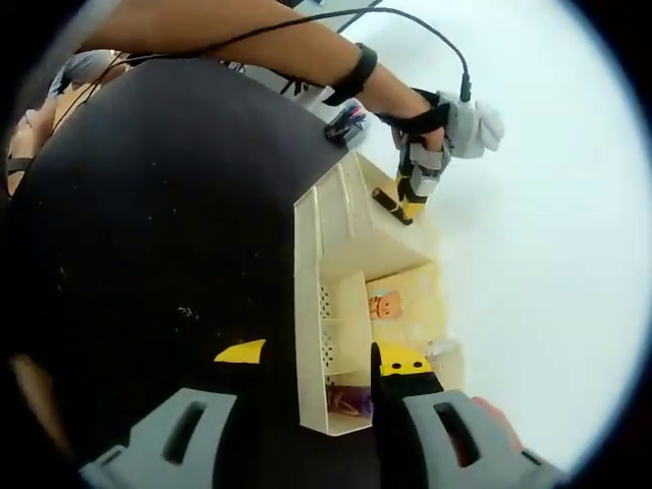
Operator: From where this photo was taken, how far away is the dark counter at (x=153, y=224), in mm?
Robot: 193 millimeters
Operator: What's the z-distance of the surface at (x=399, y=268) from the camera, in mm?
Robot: 308 millimeters
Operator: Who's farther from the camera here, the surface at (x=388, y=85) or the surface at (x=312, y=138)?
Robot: the surface at (x=312, y=138)
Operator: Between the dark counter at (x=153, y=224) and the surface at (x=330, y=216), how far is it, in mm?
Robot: 225 millimeters
